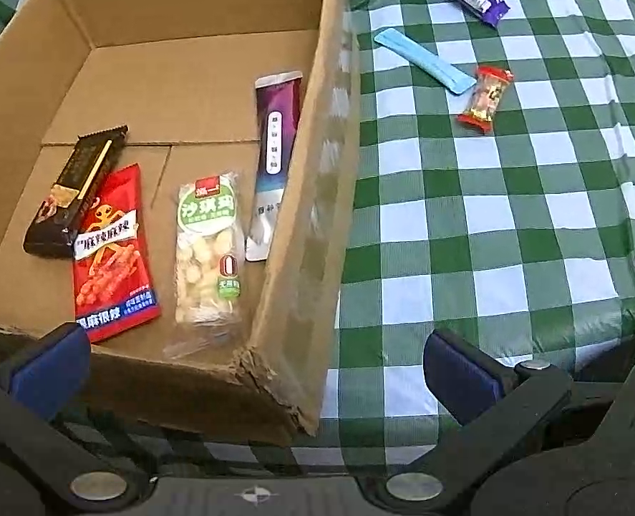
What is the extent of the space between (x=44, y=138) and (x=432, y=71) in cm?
35.1

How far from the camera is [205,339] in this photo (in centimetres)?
30.4

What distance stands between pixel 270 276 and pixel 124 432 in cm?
21.8

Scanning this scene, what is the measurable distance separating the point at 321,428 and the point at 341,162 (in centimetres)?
16.8

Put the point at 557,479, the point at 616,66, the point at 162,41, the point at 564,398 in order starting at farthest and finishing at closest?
1. the point at 162,41
2. the point at 616,66
3. the point at 564,398
4. the point at 557,479

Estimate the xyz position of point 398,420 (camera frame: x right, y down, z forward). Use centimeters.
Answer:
(5.0, 9.9, 31.3)

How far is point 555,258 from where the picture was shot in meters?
0.326

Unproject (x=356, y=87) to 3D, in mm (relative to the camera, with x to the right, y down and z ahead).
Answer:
(32, -132, 405)

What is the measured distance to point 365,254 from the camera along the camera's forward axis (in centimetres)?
36.2

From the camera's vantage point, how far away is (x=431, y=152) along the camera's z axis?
15.47 inches

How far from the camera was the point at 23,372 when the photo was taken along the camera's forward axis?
9.1 cm

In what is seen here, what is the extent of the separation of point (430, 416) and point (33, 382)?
0.850ft

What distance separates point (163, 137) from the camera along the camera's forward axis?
0.414 meters

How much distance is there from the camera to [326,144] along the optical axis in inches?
11.81

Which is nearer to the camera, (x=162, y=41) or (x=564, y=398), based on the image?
(x=564, y=398)

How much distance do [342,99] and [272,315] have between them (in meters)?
0.181

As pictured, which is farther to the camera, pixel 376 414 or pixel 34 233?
pixel 34 233

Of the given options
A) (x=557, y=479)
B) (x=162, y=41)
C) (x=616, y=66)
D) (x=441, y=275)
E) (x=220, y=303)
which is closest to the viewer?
(x=557, y=479)

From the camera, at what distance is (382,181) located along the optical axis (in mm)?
389

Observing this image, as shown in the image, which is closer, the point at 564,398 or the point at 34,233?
the point at 564,398

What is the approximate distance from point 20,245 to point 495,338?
36.0 cm

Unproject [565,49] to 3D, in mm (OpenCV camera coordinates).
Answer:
(228, -180, 420)

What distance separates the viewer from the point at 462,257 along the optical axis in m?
0.342
